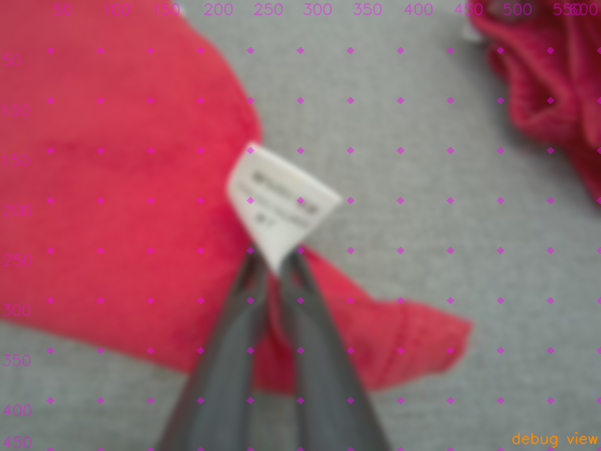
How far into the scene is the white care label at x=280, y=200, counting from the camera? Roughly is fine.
8 cm
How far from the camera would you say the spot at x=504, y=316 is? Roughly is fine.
11 cm
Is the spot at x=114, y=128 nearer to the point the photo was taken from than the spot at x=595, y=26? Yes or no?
yes
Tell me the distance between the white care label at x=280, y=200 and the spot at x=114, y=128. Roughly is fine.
6 cm
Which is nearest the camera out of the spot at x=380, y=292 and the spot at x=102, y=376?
the spot at x=102, y=376
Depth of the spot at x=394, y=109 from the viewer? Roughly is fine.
15 cm
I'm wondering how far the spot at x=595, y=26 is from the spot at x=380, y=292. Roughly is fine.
13 cm
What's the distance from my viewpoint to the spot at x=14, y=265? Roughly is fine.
7 cm
